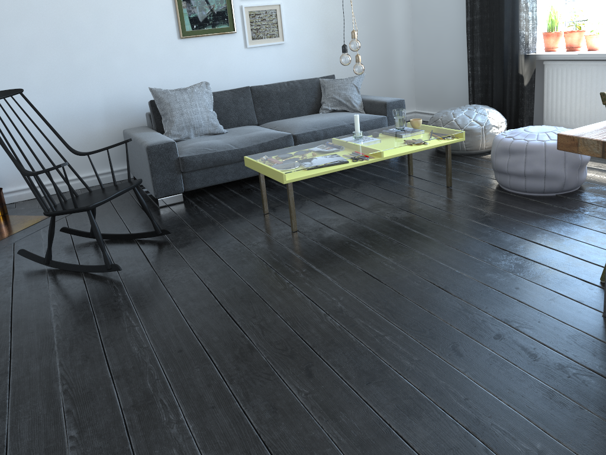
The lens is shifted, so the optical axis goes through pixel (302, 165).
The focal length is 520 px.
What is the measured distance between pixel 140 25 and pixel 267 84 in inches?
49.7

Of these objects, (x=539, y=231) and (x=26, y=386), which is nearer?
(x=26, y=386)

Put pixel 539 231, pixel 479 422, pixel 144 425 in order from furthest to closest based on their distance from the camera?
1. pixel 539 231
2. pixel 144 425
3. pixel 479 422

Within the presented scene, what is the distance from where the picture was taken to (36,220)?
3886 mm

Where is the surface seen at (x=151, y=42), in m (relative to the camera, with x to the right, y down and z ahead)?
(-1.39, -1.12, 4.76)

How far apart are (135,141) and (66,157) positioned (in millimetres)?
891

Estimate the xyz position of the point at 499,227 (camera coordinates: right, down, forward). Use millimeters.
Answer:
(1105, 351, 2927)

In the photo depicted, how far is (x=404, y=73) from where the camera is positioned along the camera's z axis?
243 inches

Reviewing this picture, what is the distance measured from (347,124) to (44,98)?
2600 mm

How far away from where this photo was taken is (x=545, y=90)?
4721 mm

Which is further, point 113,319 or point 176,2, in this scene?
point 176,2

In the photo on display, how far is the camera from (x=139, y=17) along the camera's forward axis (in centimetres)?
468

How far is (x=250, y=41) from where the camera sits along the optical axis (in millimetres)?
5193

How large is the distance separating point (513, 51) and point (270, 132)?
236 centimetres

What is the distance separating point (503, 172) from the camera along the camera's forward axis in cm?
347

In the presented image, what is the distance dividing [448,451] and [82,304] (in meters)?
1.82

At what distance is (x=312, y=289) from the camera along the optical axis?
244 cm

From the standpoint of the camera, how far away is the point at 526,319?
2037 mm

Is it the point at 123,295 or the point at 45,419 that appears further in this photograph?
the point at 123,295

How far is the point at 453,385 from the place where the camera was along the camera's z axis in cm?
171

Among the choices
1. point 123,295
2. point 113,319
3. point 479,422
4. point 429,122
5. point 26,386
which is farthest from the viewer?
point 429,122

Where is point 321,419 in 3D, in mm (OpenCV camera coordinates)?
(58, 791, 1625)

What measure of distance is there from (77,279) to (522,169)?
2740mm
